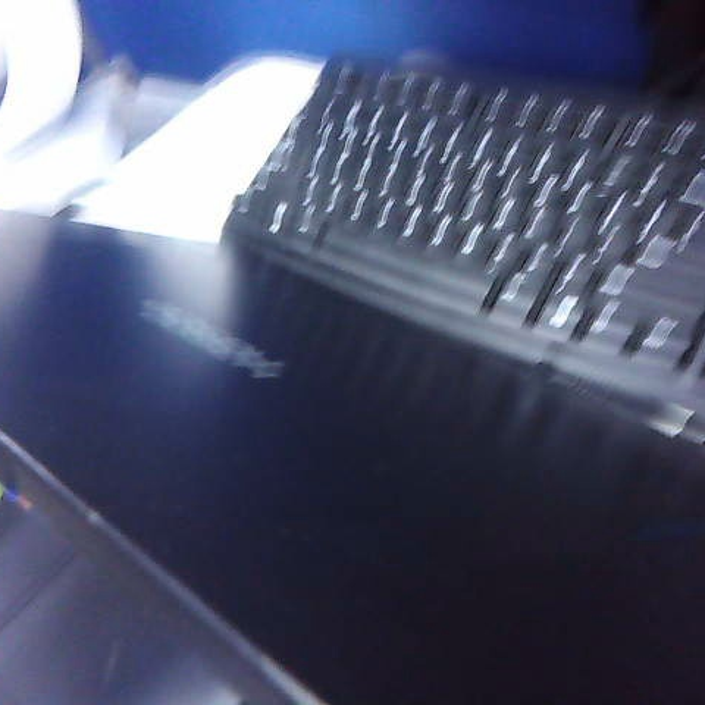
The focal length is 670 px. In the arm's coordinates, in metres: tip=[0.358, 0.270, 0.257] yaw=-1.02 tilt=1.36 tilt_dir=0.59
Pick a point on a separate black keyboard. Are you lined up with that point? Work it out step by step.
Separate black keyboard: at (645, 246)
Going straight down, the gripper lands: below the image
Offset right in the image: about 0.109 m
Offset up in the image: about 0.227 m
Image right, in the arm's axes = (cos(yaw), sin(yaw)) = (cos(-1.02), sin(-1.02)) = (0.523, -0.852)
Image up, in the arm's axes = (-sin(yaw), cos(yaw)) = (0.852, 0.523)
Move = offset right * image right + offset up * image up = 0.109 * (0.523, -0.852) + 0.227 * (0.852, 0.523) = (0.250, 0.026) m
Target = tip + move = (0.358, 0.270) + (0.250, 0.026) = (0.608, 0.296) m
Distance to move = sqrt(0.250^2 + 0.026^2) = 0.251 m
Lined up (within 0.02 m)? 0.251 >= 0.02, so no
